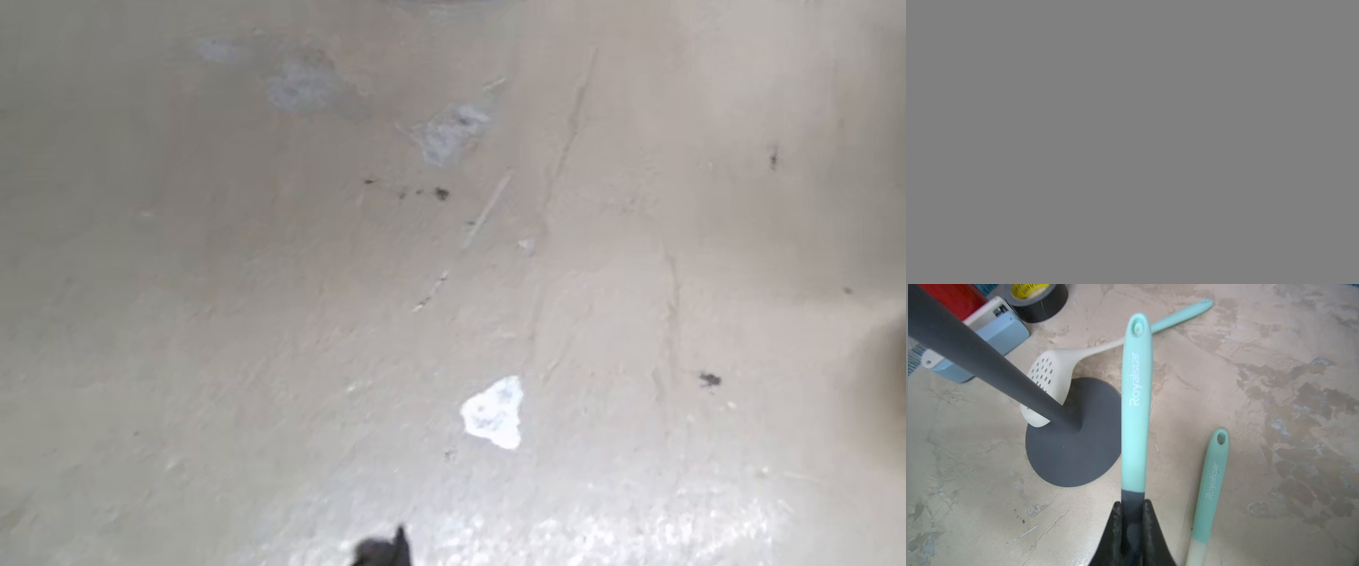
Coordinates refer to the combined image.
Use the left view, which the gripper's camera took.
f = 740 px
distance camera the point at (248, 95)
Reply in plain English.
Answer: The point at (248, 95) sits about 187 mm away.
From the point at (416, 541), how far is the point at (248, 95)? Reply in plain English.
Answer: Best guess: 109 mm.
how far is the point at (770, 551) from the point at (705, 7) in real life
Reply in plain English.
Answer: Straight line: 153 mm.
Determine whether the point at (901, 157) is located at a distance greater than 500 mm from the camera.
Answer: Nope
